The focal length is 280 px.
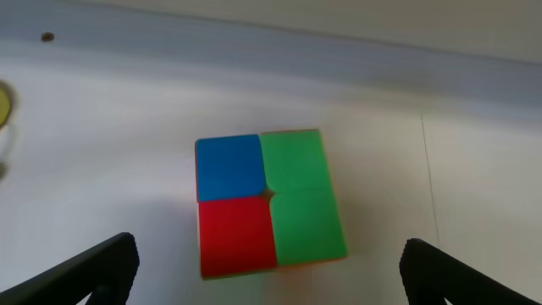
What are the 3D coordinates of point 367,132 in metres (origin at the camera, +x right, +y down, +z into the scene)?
(0.064, -0.015, 0.180)

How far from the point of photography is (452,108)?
0.638ft

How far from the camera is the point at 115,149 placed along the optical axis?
160 millimetres

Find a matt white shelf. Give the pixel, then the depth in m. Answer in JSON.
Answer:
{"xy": [102, 127], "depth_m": 0.166}

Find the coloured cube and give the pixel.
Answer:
(268,202)

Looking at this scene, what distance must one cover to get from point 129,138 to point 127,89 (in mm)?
36

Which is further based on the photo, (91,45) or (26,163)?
(91,45)

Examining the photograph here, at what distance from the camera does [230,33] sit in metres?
0.20

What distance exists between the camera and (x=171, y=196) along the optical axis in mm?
152

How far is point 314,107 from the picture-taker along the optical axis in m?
0.18

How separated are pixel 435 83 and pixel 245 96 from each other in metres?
0.14

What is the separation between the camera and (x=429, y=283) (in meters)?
0.08

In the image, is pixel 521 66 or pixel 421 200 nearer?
pixel 421 200

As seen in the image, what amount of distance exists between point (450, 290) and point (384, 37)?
7.29 inches

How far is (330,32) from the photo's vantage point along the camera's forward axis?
206mm

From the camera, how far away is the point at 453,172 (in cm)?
17.4

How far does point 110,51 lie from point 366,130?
181mm

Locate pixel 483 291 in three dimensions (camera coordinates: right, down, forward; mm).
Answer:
(50, 32, 65)

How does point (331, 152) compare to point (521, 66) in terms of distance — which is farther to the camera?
point (521, 66)
